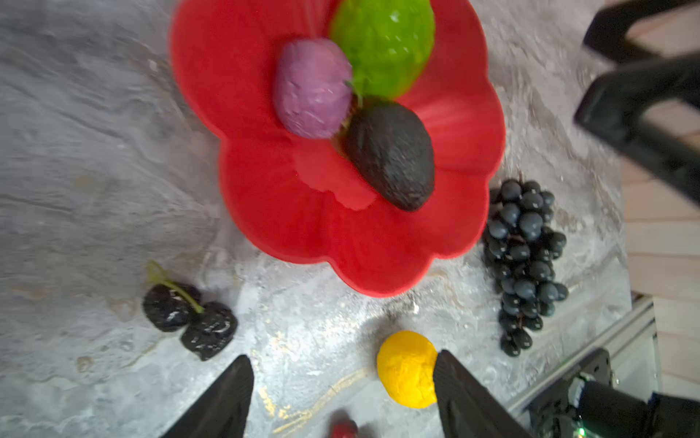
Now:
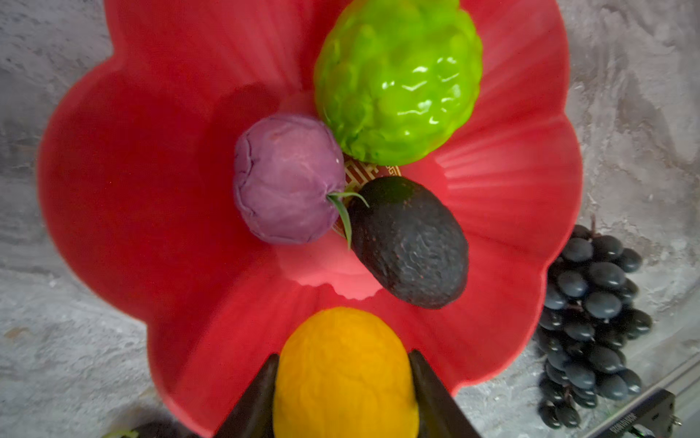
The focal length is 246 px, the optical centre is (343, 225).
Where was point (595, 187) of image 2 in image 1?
[521, 161]
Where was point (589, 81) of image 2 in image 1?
[507, 86]
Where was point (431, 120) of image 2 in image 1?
[405, 49]
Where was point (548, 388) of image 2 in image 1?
[506, 321]
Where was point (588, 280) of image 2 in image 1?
[520, 206]
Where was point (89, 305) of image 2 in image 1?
[146, 170]
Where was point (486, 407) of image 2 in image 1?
[458, 333]
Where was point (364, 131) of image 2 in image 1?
[364, 55]
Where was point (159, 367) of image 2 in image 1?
[225, 173]
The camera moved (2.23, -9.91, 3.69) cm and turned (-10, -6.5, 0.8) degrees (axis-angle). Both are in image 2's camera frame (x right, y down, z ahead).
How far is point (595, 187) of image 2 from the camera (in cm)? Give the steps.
Same point in image 1: (521, 161)
Lens distortion: small
Without the rotation = (521, 161) rotated by (10, 6.5, -0.8) degrees = (581, 100)
Disparity in y = 100 - 187 = -87 px
Pixels from centre = 100 - 225 = -125 px
Depth = (focal length · move down - pixels from centre · move ahead) / disparity = (246 · (-9.91) - (-125) · 3.69) / (-87) = (-2437.86 - (-461.25)) / (-87) = -1976.61 / (-87) = 22.7 cm
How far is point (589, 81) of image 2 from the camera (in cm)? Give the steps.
Same point in image 1: (507, 86)
Lens distortion: small, but non-square pixels can throw off triangulation
Depth by eye ≈ 21.6 cm
